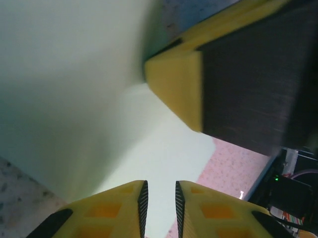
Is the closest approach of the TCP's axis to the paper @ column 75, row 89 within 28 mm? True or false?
False.
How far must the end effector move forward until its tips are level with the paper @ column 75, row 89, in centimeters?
0.8 cm.
